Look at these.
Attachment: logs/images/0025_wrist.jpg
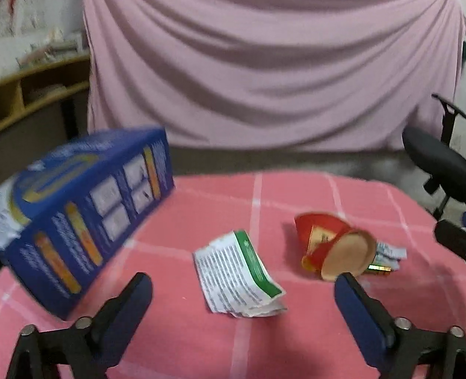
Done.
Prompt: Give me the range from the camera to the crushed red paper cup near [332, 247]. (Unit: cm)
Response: The camera is 14.2cm from the crushed red paper cup near [332, 247].

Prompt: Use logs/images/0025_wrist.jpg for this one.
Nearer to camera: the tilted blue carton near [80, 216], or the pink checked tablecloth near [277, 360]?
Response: The pink checked tablecloth, I think.

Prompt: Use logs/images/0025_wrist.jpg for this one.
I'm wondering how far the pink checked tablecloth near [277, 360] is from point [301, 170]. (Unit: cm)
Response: Around 111.0cm.

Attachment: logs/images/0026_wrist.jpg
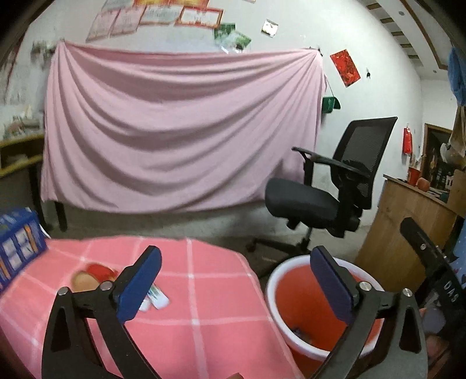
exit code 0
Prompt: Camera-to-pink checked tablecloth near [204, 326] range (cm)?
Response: It's 18.1cm away.

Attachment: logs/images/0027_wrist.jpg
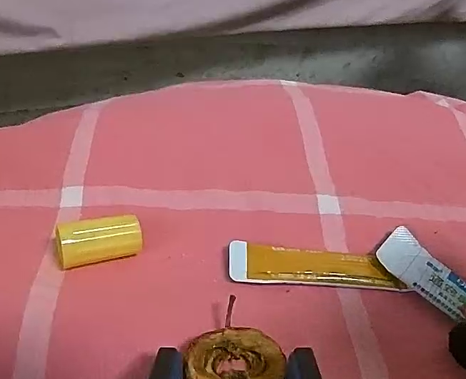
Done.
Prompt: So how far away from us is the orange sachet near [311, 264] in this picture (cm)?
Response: 15.5cm from the camera.

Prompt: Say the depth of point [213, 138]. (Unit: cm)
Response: Close to 20.4cm.

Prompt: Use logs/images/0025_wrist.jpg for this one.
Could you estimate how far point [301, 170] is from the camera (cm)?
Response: It's 114.3cm away.

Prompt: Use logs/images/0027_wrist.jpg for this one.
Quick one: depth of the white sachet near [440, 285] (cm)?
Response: Looks like 15.3cm.

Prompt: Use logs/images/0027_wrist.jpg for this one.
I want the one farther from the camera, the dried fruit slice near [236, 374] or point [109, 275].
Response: Point [109, 275] sits farther back.

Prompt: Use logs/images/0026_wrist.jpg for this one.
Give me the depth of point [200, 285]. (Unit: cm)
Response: It's 25.9cm away.

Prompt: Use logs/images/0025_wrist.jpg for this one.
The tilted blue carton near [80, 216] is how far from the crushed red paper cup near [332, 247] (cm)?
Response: About 17.3cm.

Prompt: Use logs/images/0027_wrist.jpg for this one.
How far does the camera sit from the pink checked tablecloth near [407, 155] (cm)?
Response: Roughly 21.2cm.

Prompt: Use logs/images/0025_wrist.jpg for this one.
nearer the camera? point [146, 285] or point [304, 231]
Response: Looks like point [146, 285].

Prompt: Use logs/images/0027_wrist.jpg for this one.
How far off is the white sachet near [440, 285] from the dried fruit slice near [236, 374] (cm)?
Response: They're about 9.0cm apart.

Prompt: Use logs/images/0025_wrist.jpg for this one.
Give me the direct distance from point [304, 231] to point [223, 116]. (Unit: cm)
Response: Somewhere around 86.0cm.

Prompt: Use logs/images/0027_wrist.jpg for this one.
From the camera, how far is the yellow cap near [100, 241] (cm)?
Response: I'd estimate 14.3cm.

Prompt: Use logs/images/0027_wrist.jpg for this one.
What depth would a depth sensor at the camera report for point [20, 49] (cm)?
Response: The camera is 81.3cm from point [20, 49].

